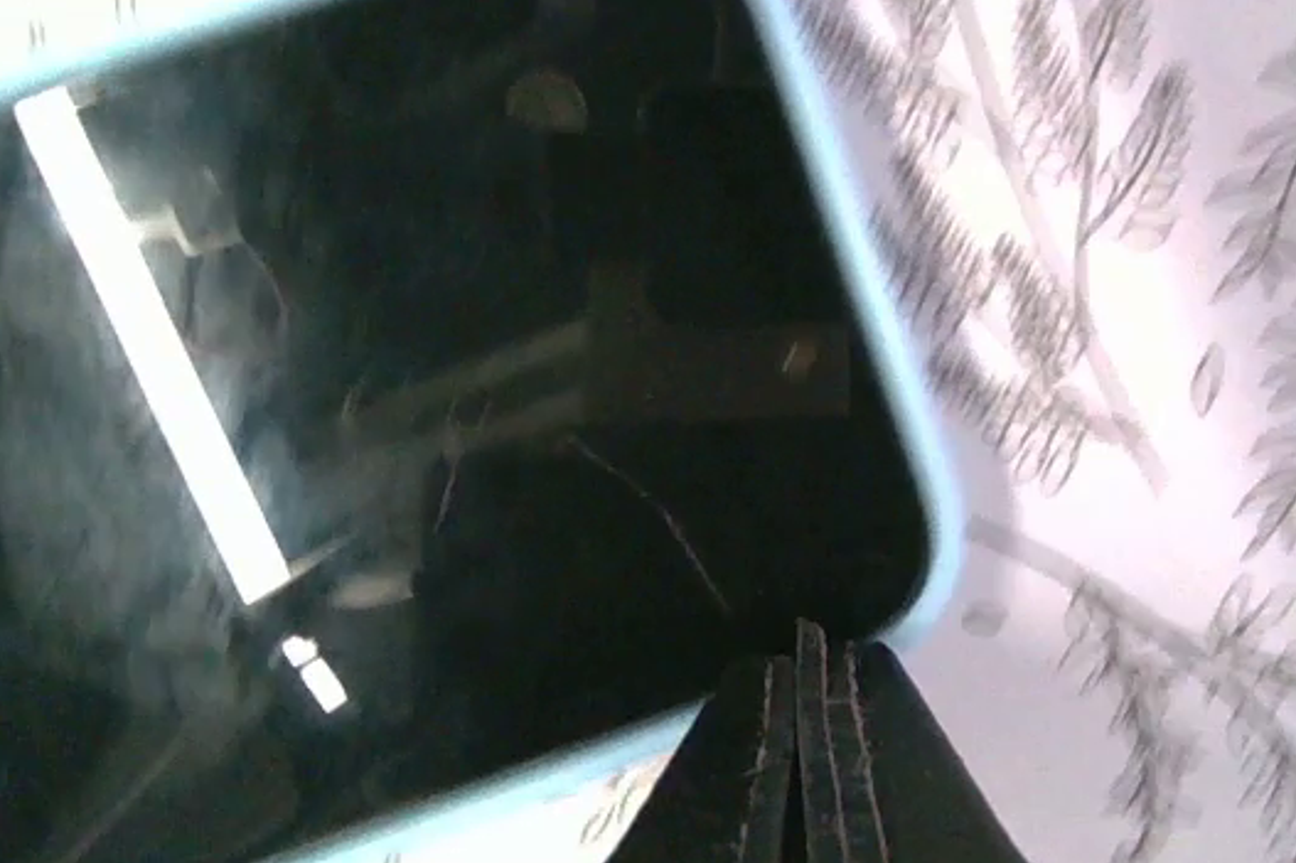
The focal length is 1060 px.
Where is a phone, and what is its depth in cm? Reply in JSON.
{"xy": [340, 414], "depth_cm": 9.4}
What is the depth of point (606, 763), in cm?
10.4
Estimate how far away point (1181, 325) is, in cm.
10.8
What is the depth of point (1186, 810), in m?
0.116
